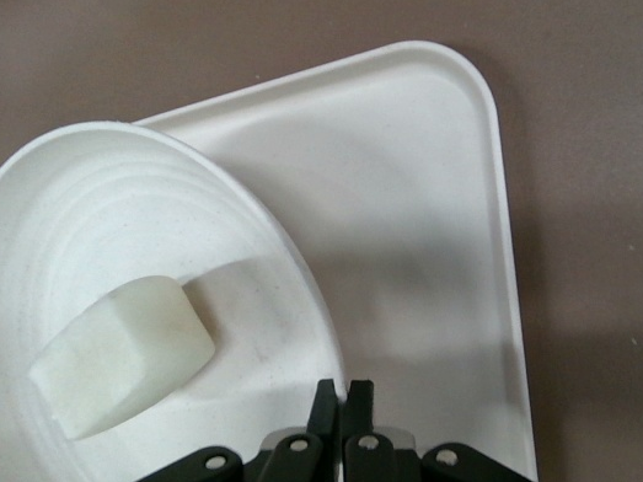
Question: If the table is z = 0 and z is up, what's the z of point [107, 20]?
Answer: 0.0 inches.

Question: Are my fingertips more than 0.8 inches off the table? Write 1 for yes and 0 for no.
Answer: 1.

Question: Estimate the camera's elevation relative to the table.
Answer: 6.9 inches.

